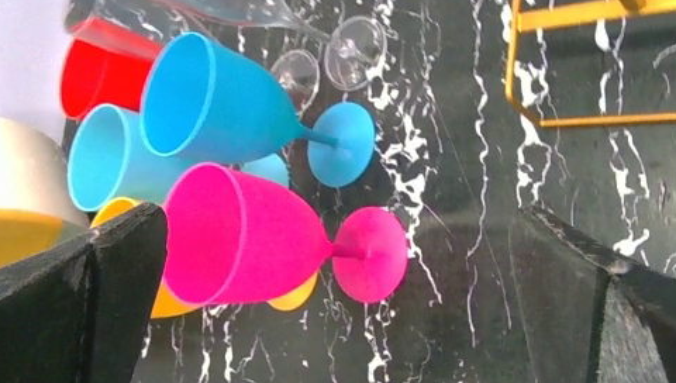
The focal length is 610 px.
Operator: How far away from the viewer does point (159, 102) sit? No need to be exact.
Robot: 17 inches
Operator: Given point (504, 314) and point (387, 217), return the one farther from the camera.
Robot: point (387, 217)
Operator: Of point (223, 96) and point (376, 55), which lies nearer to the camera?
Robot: point (223, 96)
